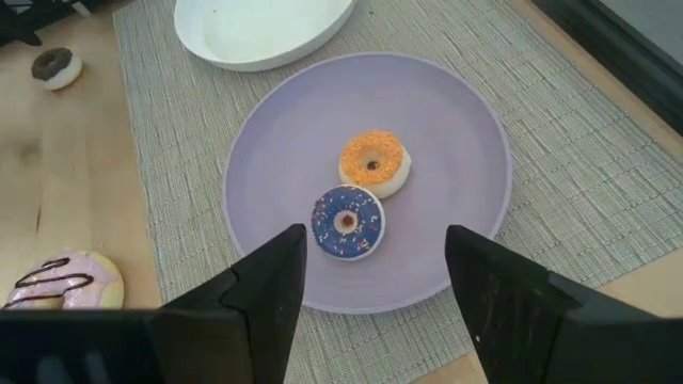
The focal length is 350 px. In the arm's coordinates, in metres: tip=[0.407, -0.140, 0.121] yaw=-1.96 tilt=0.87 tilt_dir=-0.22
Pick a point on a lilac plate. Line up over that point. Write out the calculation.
Lilac plate: pixel (459, 117)
Going straight down, the gripper lands at: (393, 308)
Error right in the picture: about 0.056 m
Error up in the picture: about 0.133 m
Picture right, in the arm's axes = (cos(yaw), sin(yaw)) = (cos(-1.96), sin(-1.96)) = (-0.379, -0.925)
Picture up, in the arm's axes = (-sin(yaw), cos(yaw)) = (0.925, -0.379)
Move = error right * picture right + error up * picture up = 0.056 * (-0.379, -0.925) + 0.133 * (0.925, -0.379) = (0.102, -0.102) m
Goal = tip + move = (0.407, -0.140) + (0.102, -0.102) = (0.509, -0.242) m
Length of the move = sqrt(0.102^2 + (-0.102)^2) = 0.144 m
Lined up before moving (within 0.02 m)? 0.144 >= 0.02, so no
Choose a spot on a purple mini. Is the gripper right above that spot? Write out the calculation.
Purple mini: pixel (347, 222)
Going straight down, the gripper lands at: (393, 308)
Error right in the picture: about -0.026 m
Error up in the picture: about 0.054 m
Picture right, in the arm's axes = (cos(yaw), sin(yaw)) = (cos(-1.96), sin(-1.96)) = (-0.379, -0.925)
Picture up, in the arm's axes = (-sin(yaw), cos(yaw)) = (0.925, -0.379)
Move = error right * picture right + error up * picture up = -0.026 * (-0.379, -0.925) + 0.054 * (0.925, -0.379) = (0.060, 0.004) m
Goal = tip + move = (0.407, -0.140) + (0.060, 0.004) = (0.467, -0.136) m
Length of the move = sqrt(0.060^2 + 0.004^2) = 0.060 m
Lined up (within 0.02 m)? 0.060 >= 0.02, so no
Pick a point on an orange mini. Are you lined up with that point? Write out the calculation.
Orange mini: pixel (372, 161)
Going straight down, the gripper lands at: (393, 308)
Error right in the picture: about -0.008 m
Error up in the picture: about 0.098 m
Picture right, in the arm's axes = (cos(yaw), sin(yaw)) = (cos(-1.96), sin(-1.96)) = (-0.379, -0.925)
Picture up, in the arm's axes = (-sin(yaw), cos(yaw)) = (0.925, -0.379)
Move = error right * picture right + error up * picture up = -0.008 * (-0.379, -0.925) + 0.098 * (0.925, -0.379) = (0.094, -0.030) m
Goal = tip + move = (0.407, -0.140) + (0.094, -0.030) = (0.501, -0.170) m
Length of the move = sqrt(0.094^2 + (-0.030)^2) = 0.099 m
Lined up (within 0.02 m)? 0.099 >= 0.02, so no
